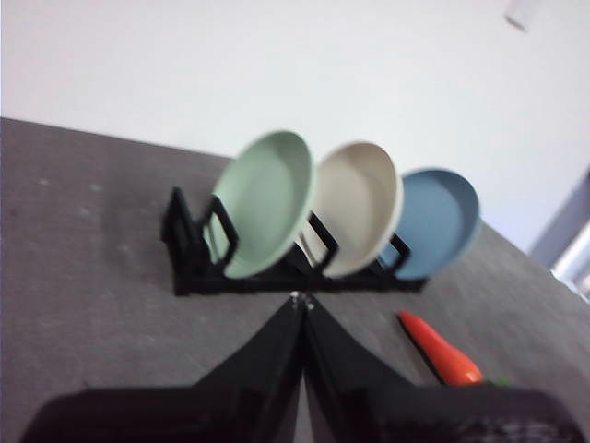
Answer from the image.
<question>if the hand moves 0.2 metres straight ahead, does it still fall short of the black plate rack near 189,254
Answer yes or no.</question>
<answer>yes</answer>
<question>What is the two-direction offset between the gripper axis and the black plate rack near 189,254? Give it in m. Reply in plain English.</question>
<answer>Go 0.12 metres left and 0.12 metres down.</answer>
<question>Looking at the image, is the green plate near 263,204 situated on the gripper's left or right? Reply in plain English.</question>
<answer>From what I can see, left.</answer>
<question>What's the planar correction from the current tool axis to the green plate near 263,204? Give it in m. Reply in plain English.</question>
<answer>Go 0.05 metres left and 0.10 metres down.</answer>
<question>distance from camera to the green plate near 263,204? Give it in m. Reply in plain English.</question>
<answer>Maybe 0.55 metres.</answer>
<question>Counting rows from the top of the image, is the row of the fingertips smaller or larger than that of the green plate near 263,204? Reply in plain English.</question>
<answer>The row number is larger for the fingertips.</answer>
